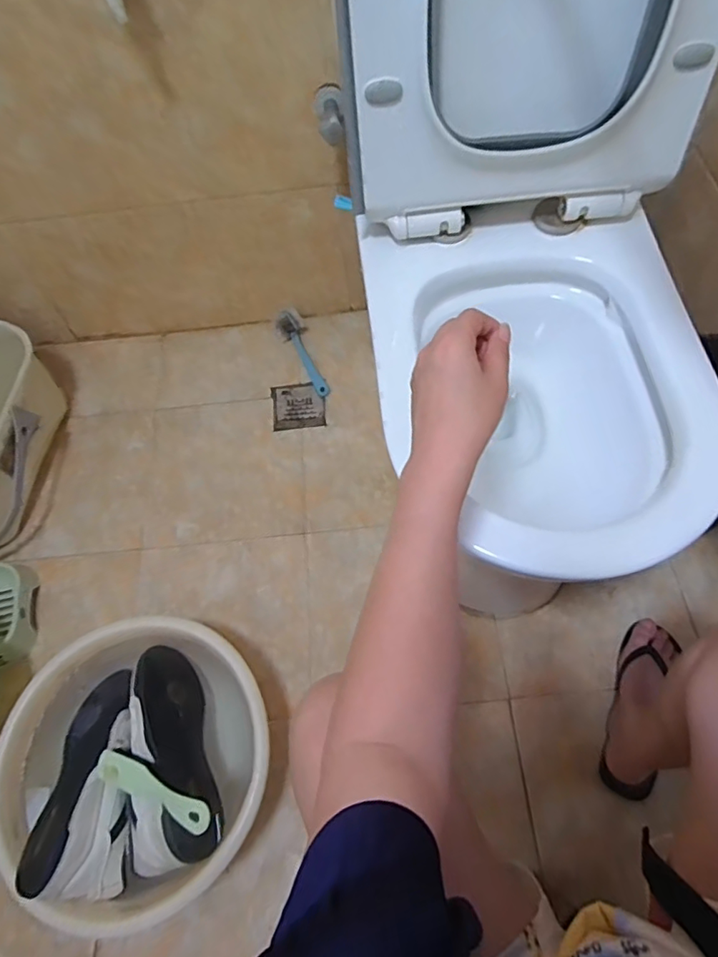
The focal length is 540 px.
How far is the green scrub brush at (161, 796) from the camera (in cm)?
62.9
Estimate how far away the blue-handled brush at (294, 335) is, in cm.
111.4
